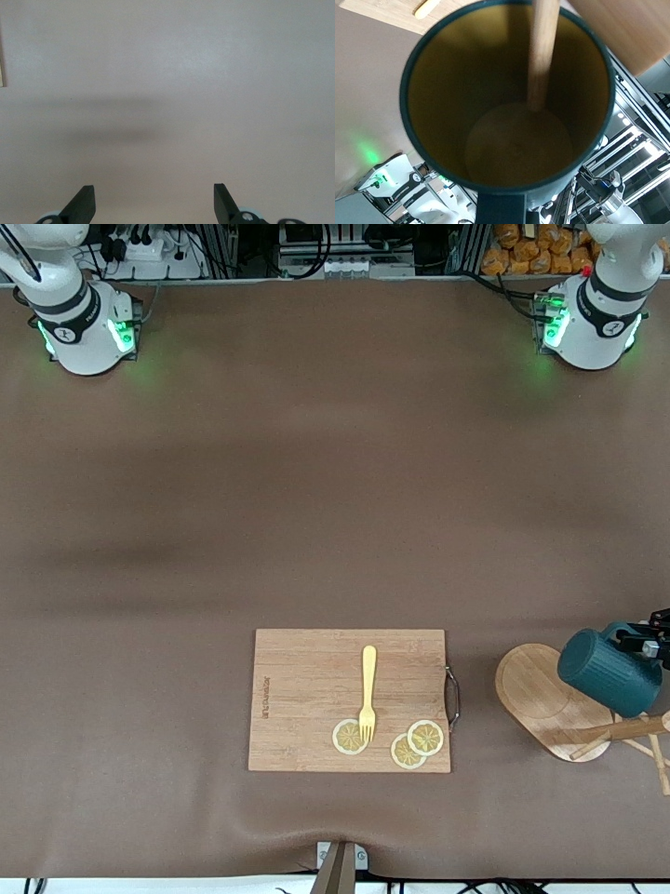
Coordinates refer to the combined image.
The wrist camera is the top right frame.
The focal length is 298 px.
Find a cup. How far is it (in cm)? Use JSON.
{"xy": [510, 91], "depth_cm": 18.5}
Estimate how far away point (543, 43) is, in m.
0.116
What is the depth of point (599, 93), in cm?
12.5
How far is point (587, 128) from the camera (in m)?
0.145
